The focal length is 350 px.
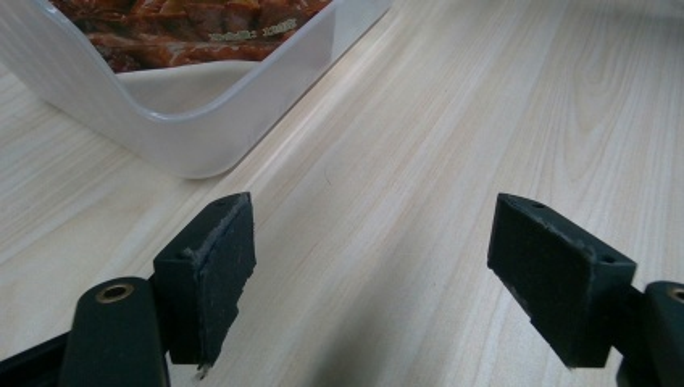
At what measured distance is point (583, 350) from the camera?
0.205 ft

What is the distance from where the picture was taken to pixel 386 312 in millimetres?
144

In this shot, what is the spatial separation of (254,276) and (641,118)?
252 millimetres

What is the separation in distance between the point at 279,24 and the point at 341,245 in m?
0.111

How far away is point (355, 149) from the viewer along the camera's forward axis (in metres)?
0.188

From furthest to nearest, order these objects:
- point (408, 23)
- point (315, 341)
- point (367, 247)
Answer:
1. point (408, 23)
2. point (367, 247)
3. point (315, 341)

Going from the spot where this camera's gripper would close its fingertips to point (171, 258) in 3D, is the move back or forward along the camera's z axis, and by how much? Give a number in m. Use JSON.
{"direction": "back", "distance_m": 0.046}

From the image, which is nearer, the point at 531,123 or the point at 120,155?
the point at 120,155

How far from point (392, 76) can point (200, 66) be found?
4.64 inches

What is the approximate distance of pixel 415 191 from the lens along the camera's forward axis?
177 millimetres

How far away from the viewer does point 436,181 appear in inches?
7.13

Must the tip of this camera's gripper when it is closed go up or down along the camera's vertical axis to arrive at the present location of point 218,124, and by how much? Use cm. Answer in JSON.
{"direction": "up", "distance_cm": 3.4}

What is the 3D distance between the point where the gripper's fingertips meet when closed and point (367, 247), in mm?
48

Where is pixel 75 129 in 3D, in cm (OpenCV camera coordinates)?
(-13.8, -3.3, 17.9)

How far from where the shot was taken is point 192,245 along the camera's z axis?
0.235ft

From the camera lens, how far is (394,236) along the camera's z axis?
6.40 inches

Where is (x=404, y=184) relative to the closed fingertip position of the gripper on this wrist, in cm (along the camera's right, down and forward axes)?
(2.2, -1.2, 6.5)

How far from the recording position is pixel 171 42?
0.571 ft

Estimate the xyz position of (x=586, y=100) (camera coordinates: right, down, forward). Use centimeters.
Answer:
(15.8, -6.0, 22.5)

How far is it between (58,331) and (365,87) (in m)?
0.187

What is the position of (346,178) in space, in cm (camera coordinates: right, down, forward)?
(0.2, -0.8, 17.7)

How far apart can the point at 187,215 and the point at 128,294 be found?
0.100 metres

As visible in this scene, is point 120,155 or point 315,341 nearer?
point 315,341

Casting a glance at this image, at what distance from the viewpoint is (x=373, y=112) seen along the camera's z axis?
20.4 cm

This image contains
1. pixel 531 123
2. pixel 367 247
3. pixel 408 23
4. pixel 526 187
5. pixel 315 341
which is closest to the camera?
pixel 315 341

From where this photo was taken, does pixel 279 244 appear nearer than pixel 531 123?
Yes

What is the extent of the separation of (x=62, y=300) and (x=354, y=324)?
0.377 ft
